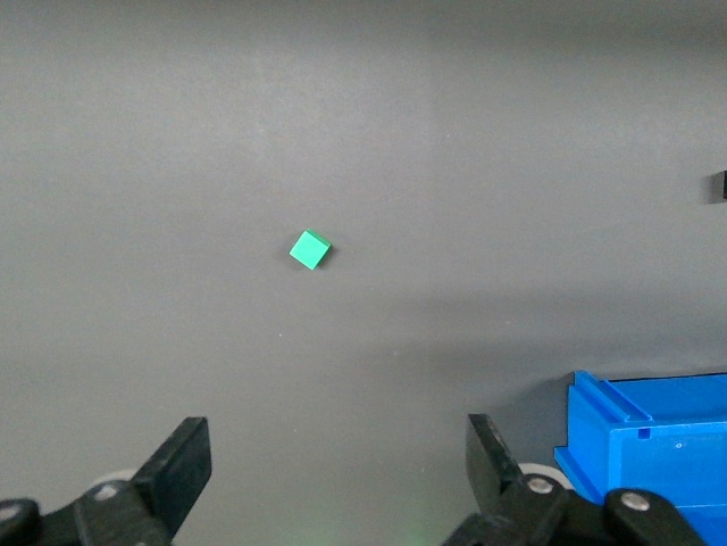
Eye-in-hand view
Sideways move to line up with the green cube @ (311, 247), please. Give it in metres.
left: 0.059
By how much should the gripper move forward to bring its tips level with the green cube @ (311, 247) in metres? Just the number.
0.388
In its own camera frame, must the tool tip rise or drop to point straight at the green cube @ (311, 247)?
up
